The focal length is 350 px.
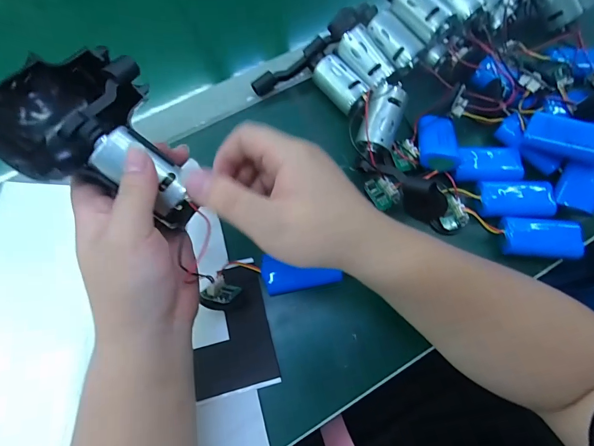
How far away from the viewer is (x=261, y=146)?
0.719ft

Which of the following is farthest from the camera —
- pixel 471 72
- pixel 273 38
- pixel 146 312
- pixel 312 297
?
pixel 273 38

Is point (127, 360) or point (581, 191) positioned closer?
point (127, 360)

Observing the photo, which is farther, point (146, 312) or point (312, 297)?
point (312, 297)

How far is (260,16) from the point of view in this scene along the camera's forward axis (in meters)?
0.892

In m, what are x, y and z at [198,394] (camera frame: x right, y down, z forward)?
(-0.079, 0.138, 0.278)

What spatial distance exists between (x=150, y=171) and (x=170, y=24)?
826 millimetres

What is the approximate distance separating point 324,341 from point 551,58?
15.09 inches

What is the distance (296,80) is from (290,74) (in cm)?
1.5

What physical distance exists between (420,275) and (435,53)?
0.816ft

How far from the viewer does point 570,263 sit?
27.40 inches

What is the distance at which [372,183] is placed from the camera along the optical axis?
0.333 meters

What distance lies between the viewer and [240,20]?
0.901 metres

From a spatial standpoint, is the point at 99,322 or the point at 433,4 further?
the point at 433,4

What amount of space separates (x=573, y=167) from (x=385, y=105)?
18.8 cm

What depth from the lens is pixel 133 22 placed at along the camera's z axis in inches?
32.13

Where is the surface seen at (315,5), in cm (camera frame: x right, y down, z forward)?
(4.6, -53.3, 84.6)

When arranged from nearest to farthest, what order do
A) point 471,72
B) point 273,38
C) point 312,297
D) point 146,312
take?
point 146,312
point 312,297
point 471,72
point 273,38

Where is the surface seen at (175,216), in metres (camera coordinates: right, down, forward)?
(-0.085, -0.005, 0.242)

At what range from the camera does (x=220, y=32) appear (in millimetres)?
913

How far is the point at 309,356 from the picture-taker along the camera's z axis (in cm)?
29.9

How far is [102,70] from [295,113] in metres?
0.195

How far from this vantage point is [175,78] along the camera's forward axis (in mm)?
932
